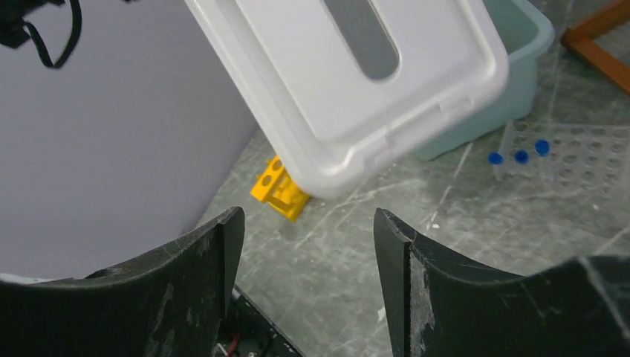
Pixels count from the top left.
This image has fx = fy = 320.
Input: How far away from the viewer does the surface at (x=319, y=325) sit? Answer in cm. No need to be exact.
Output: 48
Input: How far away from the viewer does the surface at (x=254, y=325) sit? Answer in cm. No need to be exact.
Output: 53
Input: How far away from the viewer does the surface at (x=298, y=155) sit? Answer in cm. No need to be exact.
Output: 26
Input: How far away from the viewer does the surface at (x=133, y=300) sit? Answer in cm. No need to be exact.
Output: 6
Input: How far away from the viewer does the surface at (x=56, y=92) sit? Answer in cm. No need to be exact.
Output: 55
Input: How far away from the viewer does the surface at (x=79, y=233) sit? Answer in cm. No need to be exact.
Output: 63
